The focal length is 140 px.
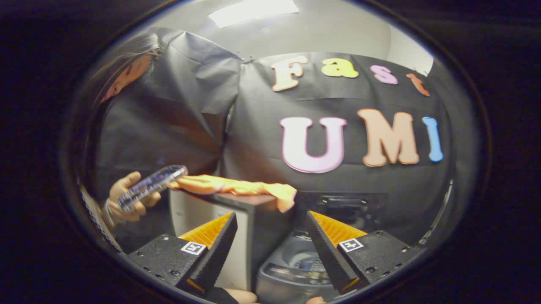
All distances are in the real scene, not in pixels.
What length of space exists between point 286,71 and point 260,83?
0.635 ft

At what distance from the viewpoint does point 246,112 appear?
0.722 meters

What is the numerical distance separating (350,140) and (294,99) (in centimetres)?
37.8

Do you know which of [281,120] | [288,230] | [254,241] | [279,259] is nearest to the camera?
[254,241]

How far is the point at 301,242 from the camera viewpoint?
1.368 feet

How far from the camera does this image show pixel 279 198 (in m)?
0.316

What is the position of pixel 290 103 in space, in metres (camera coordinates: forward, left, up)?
(0.674, -0.087, 0.325)

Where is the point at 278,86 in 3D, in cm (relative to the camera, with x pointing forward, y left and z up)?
(72.3, -2.3, 48.5)

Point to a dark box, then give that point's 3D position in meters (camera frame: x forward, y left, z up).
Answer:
[262, 228], at (0.248, 0.025, -0.166)

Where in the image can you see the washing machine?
(296,266)

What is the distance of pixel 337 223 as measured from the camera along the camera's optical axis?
102mm

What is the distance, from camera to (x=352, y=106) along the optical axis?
0.557 m

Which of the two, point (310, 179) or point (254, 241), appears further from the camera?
point (310, 179)

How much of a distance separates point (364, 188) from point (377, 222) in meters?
0.179

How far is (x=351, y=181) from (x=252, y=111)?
63.2 centimetres

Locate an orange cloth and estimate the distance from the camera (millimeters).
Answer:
(236, 186), 296 millimeters

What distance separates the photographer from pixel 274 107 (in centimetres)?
69.6

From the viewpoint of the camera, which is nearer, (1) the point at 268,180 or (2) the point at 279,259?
(2) the point at 279,259

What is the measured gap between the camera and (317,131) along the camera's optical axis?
596 mm

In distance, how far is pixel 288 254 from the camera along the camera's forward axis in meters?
0.343
